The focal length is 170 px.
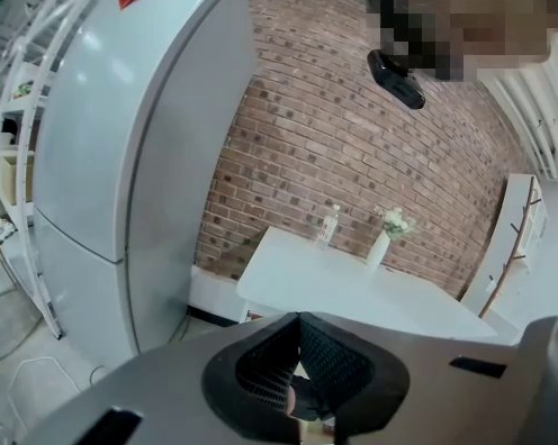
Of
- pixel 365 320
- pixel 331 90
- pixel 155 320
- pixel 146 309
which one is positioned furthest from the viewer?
pixel 331 90

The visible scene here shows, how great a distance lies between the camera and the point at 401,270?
0.926 m

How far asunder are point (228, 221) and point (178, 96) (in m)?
0.632

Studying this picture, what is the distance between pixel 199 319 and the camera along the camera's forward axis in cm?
95.4

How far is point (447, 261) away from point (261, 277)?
140.1 cm

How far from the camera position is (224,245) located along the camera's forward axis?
91.3 centimetres

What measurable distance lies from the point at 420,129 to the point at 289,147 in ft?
2.618

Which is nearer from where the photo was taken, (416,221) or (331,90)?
(331,90)

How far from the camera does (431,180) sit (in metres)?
0.799

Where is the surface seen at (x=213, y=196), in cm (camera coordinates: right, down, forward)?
(-34.2, -13.8, 85.9)

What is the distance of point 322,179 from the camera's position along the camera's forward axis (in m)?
0.828

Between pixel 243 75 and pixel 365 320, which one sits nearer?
pixel 365 320

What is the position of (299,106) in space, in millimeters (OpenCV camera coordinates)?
(94, -584, 755)

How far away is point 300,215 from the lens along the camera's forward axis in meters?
0.869

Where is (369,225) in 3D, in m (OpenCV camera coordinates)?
(0.505, 0.013, 0.870)

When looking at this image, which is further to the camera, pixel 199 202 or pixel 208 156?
pixel 199 202

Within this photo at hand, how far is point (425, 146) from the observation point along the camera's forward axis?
76.0 centimetres

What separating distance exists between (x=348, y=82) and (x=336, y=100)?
13.7 centimetres

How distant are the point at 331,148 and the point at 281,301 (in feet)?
2.485

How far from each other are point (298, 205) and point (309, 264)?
372 millimetres

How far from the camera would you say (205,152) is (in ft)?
2.000

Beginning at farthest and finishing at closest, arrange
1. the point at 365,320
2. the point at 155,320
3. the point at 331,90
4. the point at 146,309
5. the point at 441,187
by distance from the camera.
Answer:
the point at 441,187 → the point at 331,90 → the point at 155,320 → the point at 146,309 → the point at 365,320

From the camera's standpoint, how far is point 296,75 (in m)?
0.720
